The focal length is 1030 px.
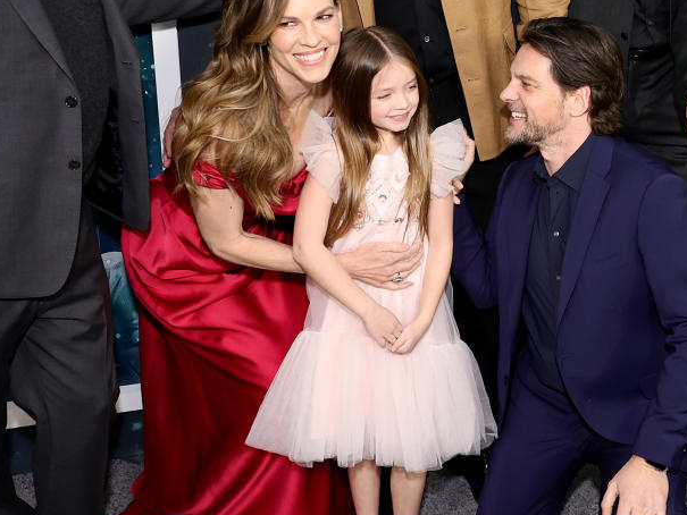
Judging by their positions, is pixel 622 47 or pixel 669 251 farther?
pixel 622 47

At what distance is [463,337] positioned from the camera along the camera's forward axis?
9.97 ft

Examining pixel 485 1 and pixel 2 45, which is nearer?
pixel 2 45

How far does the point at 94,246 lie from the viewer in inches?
97.7

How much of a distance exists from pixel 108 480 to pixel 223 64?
4.57 feet

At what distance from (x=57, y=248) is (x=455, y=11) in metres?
1.17

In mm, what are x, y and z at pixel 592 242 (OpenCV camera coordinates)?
(558, -34, 2298)

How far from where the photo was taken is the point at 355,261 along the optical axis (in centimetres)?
240

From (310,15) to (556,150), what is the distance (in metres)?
0.65

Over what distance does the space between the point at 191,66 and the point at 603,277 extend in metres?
1.35

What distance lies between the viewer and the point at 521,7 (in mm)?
2745

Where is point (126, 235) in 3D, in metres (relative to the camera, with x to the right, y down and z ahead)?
(-0.55, -0.06, 2.61)

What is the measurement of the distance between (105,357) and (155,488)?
0.54m

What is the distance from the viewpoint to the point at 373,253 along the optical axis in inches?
94.8

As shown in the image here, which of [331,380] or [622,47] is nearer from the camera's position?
[331,380]

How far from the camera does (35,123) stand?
2.14 metres

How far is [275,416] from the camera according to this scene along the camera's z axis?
243 cm

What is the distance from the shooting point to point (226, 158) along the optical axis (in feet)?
7.91

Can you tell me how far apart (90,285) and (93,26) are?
59 cm

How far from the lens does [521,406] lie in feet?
8.50

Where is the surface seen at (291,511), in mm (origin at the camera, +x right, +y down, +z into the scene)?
(-134, 650, 2627)
